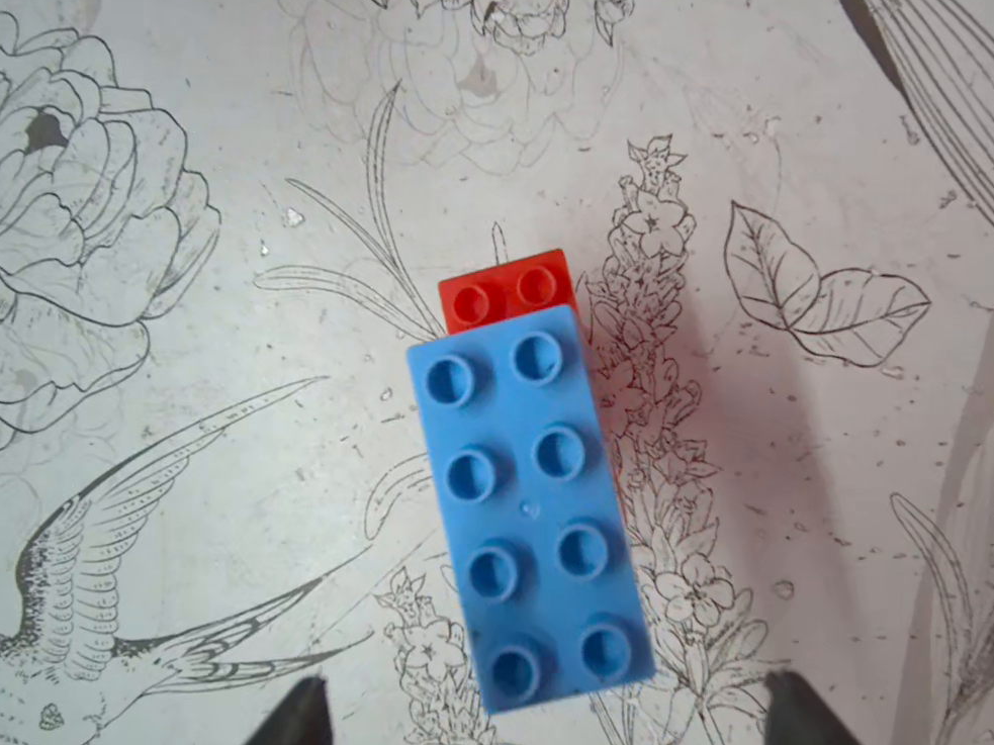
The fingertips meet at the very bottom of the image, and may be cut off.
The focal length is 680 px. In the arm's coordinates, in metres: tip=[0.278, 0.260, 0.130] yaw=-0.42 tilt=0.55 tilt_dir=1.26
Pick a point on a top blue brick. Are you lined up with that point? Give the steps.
Top blue brick: pixel (527, 495)
Going straight down, the gripper lands at: (559, 653)
Gap right in the picture ≈ -0.006 m
Gap up in the picture ≈ 0.025 m
Picture right, in the arm's axes = (cos(yaw), sin(yaw)) = (cos(-0.42), sin(-0.42)) = (0.913, -0.408)
Picture up, in the arm's axes = (-sin(yaw), cos(yaw)) = (0.408, 0.913)
Move = gap right * picture right + gap up * picture up = -0.006 * (0.913, -0.408) + 0.025 * (0.408, 0.913) = (0.005, 0.025) m
Target = tip + move = (0.278, 0.260) + (0.005, 0.025) = (0.283, 0.285) m
Distance to move = sqrt(0.005^2 + 0.025^2) = 0.025 m
Lined up (within 0.02 m)? 0.025 >= 0.02, so no
